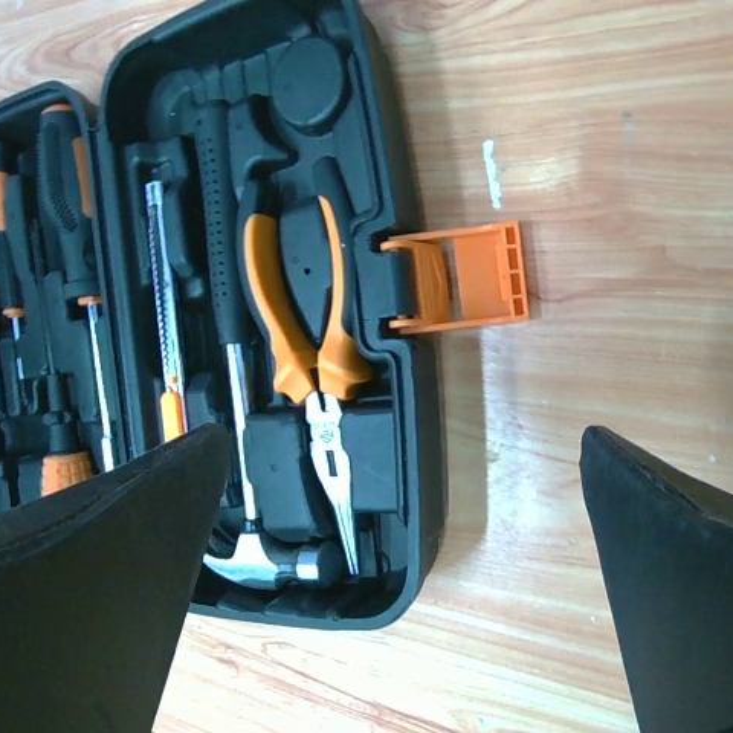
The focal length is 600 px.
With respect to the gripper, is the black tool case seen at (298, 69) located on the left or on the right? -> left
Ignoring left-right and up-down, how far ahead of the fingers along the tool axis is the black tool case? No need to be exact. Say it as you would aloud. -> sixteen centimetres
